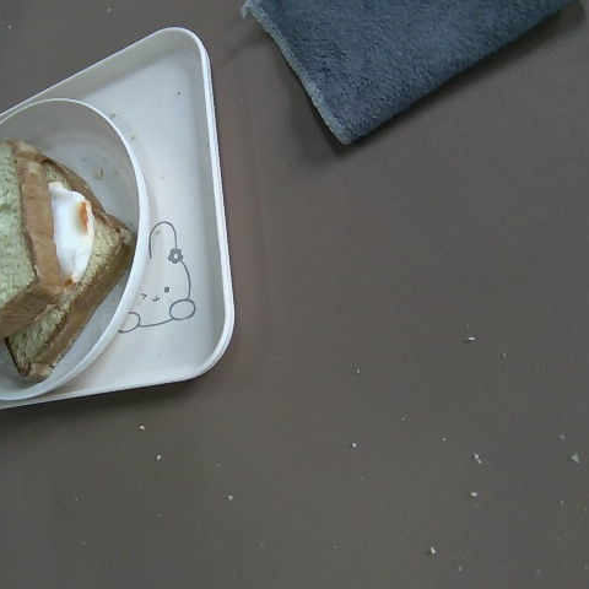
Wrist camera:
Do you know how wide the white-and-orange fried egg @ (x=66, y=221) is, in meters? 0.025 meters
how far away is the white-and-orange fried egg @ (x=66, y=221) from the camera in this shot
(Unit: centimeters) 34.2 centimeters
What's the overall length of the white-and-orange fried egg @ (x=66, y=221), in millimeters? 57 millimeters
